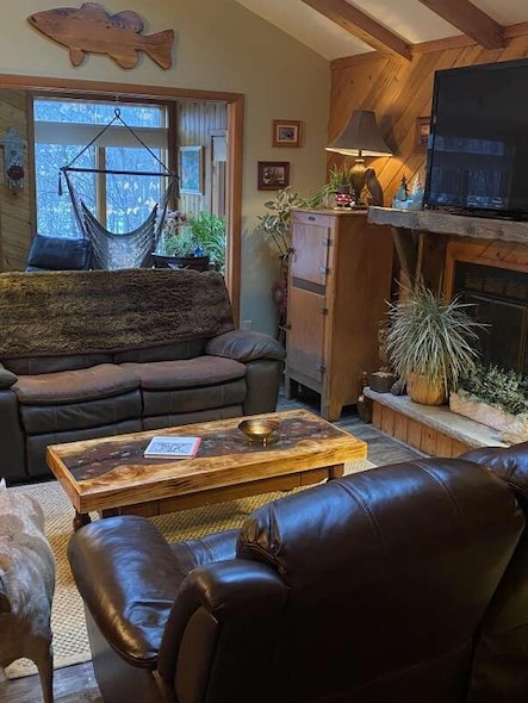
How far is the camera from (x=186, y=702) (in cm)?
144

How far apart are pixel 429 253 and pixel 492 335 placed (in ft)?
2.07

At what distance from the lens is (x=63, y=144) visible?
7.26 metres

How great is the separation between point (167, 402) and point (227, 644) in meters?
2.65

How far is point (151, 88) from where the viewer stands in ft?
15.6

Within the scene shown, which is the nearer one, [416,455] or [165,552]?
[165,552]

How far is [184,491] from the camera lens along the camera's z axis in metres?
2.74

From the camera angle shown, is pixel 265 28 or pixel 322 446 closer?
pixel 322 446

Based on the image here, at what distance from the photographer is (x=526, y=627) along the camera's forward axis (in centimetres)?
182

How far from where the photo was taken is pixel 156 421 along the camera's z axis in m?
3.90

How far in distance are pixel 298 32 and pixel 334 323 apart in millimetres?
2143

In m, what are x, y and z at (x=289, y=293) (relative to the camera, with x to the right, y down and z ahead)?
(0.17, -0.39, 4.87)

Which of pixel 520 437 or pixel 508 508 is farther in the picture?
pixel 520 437

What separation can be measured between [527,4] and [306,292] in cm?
206

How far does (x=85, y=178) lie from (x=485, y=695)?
6.58 metres

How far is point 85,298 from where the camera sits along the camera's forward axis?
422 cm

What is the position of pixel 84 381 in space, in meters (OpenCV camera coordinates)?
(-0.92, 0.15, 3.76)

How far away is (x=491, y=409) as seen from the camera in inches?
150

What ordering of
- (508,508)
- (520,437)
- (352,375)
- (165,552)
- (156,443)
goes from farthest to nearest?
(352,375) → (520,437) → (156,443) → (165,552) → (508,508)

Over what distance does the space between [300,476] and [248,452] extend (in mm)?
264

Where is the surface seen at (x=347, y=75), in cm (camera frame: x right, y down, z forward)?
(59, -197, 507)

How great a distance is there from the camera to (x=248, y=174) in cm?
519

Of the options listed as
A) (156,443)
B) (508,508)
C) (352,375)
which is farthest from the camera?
(352,375)
